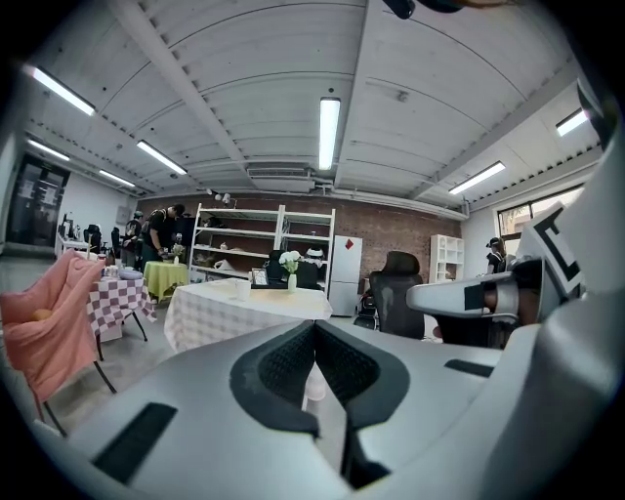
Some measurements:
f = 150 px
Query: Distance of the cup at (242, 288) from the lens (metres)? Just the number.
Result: 0.651
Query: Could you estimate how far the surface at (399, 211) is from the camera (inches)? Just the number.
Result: 128.3
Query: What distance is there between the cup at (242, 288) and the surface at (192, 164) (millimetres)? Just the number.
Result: 3746
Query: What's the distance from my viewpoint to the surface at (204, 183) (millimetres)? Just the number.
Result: 3441
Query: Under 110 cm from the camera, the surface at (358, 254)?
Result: no
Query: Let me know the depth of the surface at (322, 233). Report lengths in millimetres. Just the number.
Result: 3219
